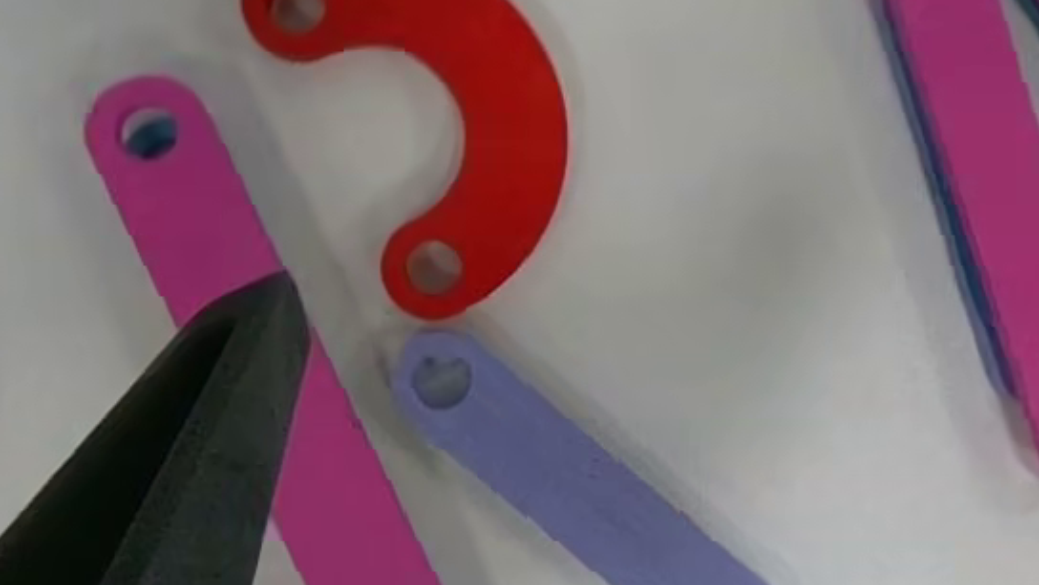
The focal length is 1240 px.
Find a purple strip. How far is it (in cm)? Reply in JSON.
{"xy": [591, 503], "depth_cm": 22.0}
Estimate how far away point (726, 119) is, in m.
0.232
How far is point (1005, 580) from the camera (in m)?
0.241
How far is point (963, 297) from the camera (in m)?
0.240
